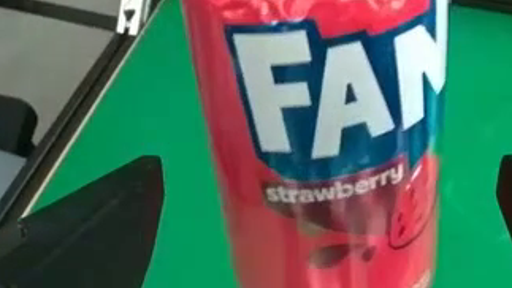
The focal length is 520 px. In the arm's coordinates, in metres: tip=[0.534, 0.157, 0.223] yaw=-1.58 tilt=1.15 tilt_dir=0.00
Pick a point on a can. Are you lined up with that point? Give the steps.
Can: pixel (316, 21)
Where the gripper would land if lowered vertically: (342, 200)
Error right in the image ~ -0.005 m
Error up in the image ~ 0.015 m
Image right, in the arm's axes = (cos(yaw), sin(yaw)) = (cos(-1.58), sin(-1.58)) = (-0.009, -1.000)
Image up, in the arm's axes = (-sin(yaw), cos(yaw)) = (1.000, -0.009)
Move = error right * image right + error up * image up = -0.005 * (-0.009, -1.000) + 0.015 * (1.000, -0.009) = (0.015, 0.005) m
Goal = tip + move = (0.534, 0.157) + (0.015, 0.005) = (0.549, 0.162) m
Length of the move = sqrt(0.015**2 + 0.005**2) = 0.016 m
Lined up (within 0.02 m)? 0.016 < 0.02, so yes
